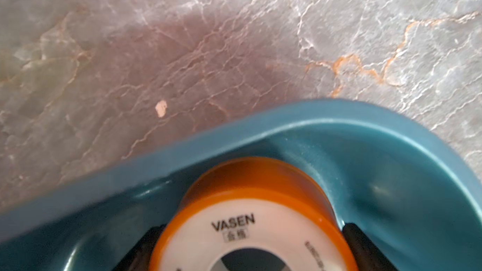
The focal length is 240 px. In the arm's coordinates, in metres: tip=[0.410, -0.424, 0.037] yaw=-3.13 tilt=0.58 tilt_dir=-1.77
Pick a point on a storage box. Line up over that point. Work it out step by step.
Storage box: pixel (391, 127)
Spot straight below the gripper: (246, 217)
Gap right in the picture ≈ 0.028 m
Gap up in the picture ≈ 0.042 m
Picture right, in the arm's axes = (cos(yaw), sin(yaw)) = (cos(-3.13), sin(-3.13)) = (-1.000, -0.012)
Picture up, in the arm's axes = (-sin(yaw), cos(yaw)) = (0.012, -1.000)
Move = gap right × picture right + gap up × picture up = 0.028 × (-1.000, -0.012) + 0.042 × (0.012, -1.000) = (-0.027, -0.042) m
New position = tip + move = (0.410, -0.424) + (-0.027, -0.042) = (0.383, -0.466) m
Length of the move = √((-0.027)² + (-0.042)²) = 0.050 m
Lined up before the move (within 0.02 m)? 0.050 ≥ 0.02, so no
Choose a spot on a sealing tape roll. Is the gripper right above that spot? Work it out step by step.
Sealing tape roll: pixel (255, 211)
Spot straight below the gripper: (246, 217)
Gap right in the picture ≈ -0.003 m
Gap up in the picture ≈ 0.020 m
Picture right, in the arm's axes = (cos(yaw), sin(yaw)) = (cos(-3.13), sin(-3.13)) = (-1.000, -0.012)
Picture up, in the arm's axes = (-sin(yaw), cos(yaw)) = (0.012, -1.000)
Move = gap right × picture right + gap up × picture up = -0.003 × (-1.000, -0.012) + 0.020 × (0.012, -1.000) = (0.003, -0.020) m
New position = tip + move = (0.410, -0.424) + (0.003, -0.020) = (0.413, -0.444) m
Length of the move = √(0.003² + (-0.020)²) = 0.02022 m
Lined up (within 0.02 m)? 0.02022 ≥ 0.02, so no
